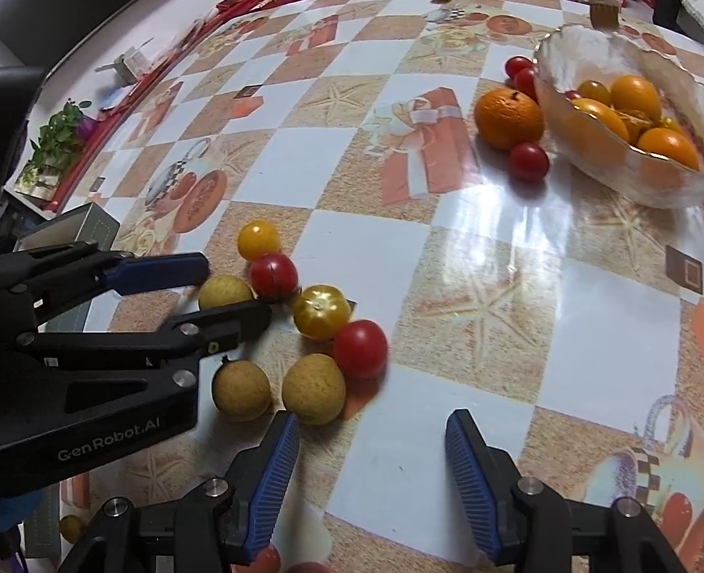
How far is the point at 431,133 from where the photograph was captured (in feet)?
0.616

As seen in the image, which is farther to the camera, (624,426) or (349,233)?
(349,233)

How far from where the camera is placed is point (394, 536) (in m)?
0.107

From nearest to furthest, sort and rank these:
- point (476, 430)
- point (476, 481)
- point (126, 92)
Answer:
point (476, 481) → point (476, 430) → point (126, 92)

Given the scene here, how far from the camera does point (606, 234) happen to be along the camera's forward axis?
0.133m

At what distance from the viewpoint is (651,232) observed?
0.126 m

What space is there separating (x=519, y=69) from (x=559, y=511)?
240 millimetres

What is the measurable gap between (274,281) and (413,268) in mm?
62

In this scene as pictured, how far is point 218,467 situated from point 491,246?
16.1 centimetres

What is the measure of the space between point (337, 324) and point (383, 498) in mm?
70

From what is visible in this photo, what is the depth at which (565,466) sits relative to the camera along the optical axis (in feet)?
0.327

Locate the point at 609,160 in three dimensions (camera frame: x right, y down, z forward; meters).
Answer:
(0.108, -0.058, 0.114)

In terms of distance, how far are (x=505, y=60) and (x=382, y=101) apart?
0.340ft

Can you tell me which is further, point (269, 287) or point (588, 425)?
point (269, 287)

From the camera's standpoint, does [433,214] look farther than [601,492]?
Yes

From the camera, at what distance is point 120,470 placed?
15.6 centimetres

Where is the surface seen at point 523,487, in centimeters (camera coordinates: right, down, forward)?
(3.9, 4.5, 6.4)

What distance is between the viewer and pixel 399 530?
0.354ft

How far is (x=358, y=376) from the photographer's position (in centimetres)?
12.9

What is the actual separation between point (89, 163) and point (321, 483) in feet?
5.572

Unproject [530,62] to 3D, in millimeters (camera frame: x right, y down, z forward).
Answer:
(114, -154, 179)

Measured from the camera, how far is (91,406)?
0.244ft

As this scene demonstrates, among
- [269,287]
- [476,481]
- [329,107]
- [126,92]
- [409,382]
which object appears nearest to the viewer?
[476,481]
